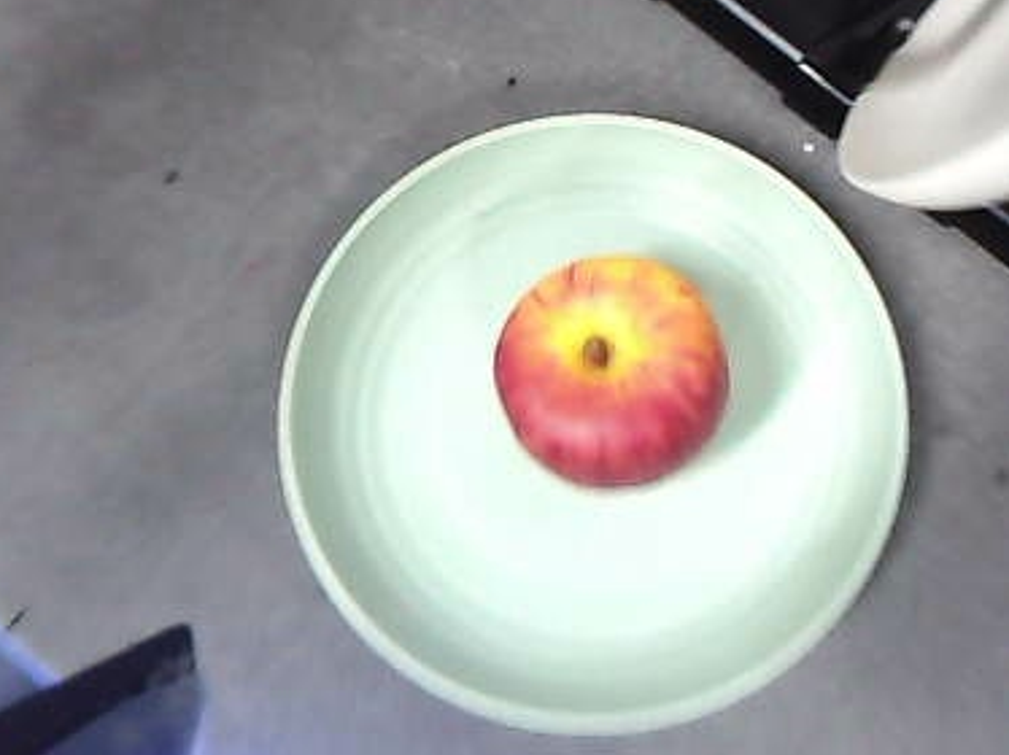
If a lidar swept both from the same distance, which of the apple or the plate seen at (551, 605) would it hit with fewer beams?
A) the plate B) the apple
B

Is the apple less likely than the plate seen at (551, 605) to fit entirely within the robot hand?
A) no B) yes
A

